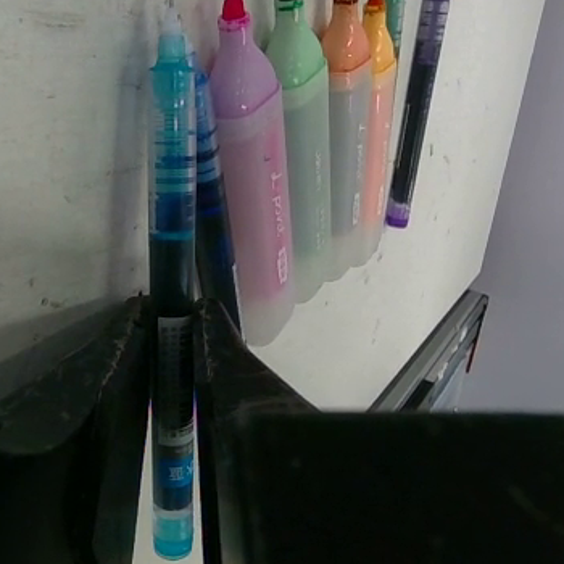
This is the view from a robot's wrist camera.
In the gripper's forward direction, the gap from the tips to the blue pen at (174, 157) measures 0.5 inches.
Lining my fingers up with the pink marker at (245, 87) takes a sideways move of 0.7 inches to the right.
